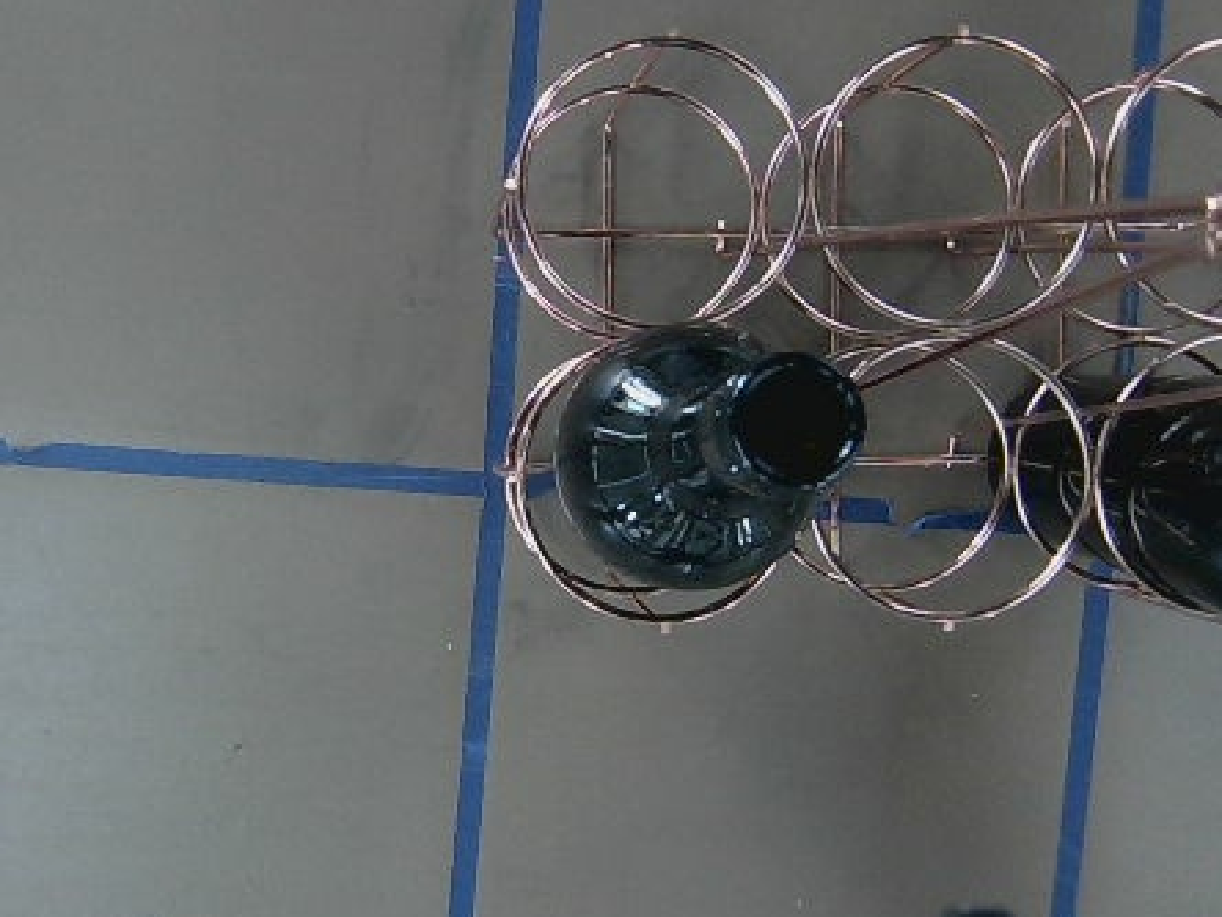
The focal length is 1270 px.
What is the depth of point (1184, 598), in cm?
37.4
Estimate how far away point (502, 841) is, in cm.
50.3
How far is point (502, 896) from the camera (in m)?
0.50
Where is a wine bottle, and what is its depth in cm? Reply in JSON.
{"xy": [711, 439], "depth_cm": 25.3}
